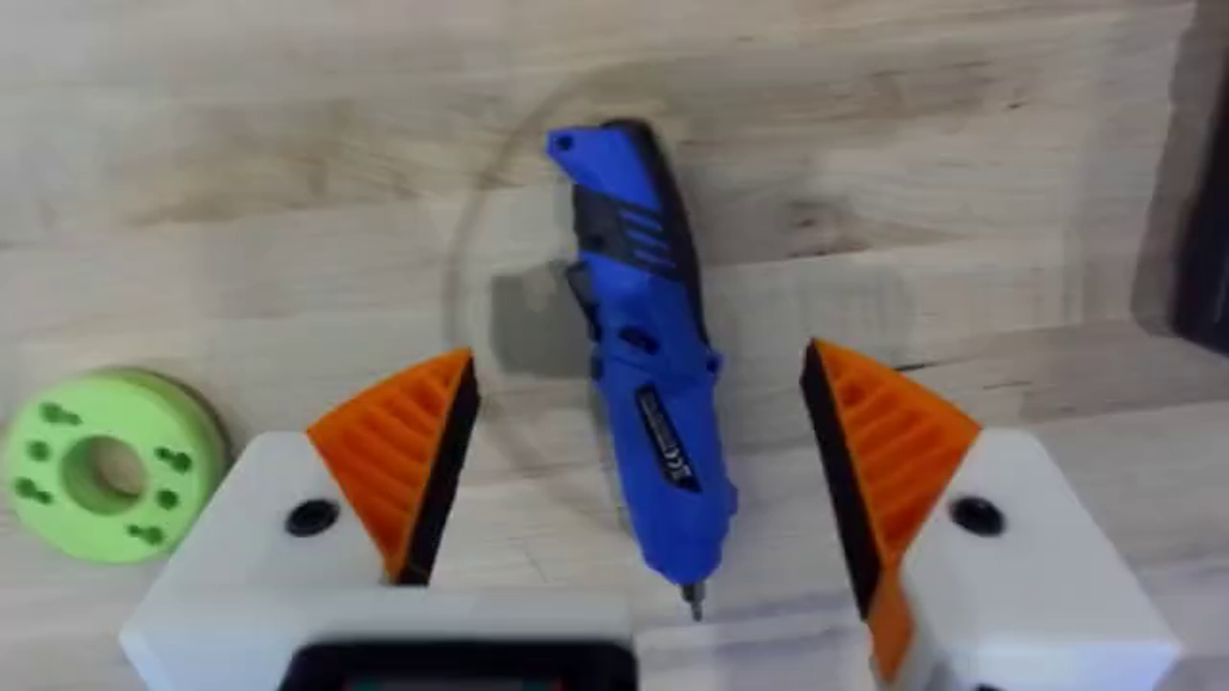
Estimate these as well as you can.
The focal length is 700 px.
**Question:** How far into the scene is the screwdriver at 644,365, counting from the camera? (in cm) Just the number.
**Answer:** 28.7

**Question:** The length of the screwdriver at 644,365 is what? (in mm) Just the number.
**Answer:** 197

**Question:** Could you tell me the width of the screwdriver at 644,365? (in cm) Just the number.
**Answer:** 5.3

